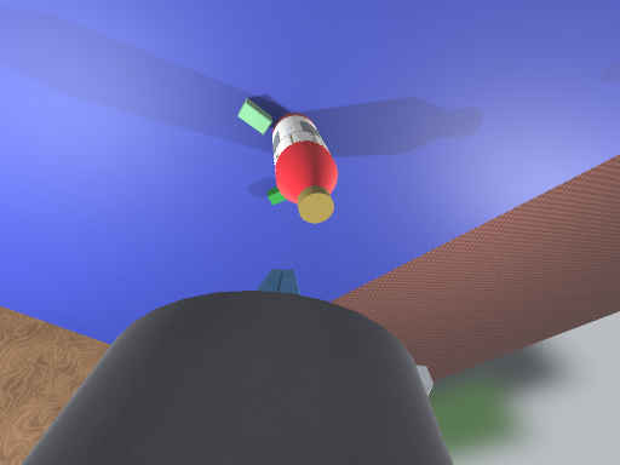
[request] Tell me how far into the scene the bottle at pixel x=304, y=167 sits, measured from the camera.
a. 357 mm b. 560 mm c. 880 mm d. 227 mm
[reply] d.
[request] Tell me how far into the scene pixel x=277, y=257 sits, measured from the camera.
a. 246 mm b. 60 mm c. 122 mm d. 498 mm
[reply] d.
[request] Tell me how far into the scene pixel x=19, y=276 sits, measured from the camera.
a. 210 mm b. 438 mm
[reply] b.
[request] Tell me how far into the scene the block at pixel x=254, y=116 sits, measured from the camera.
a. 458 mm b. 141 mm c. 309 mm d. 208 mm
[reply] c.
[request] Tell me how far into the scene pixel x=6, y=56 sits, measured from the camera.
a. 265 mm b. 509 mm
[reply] a.
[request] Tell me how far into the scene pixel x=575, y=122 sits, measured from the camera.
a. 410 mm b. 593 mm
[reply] a.
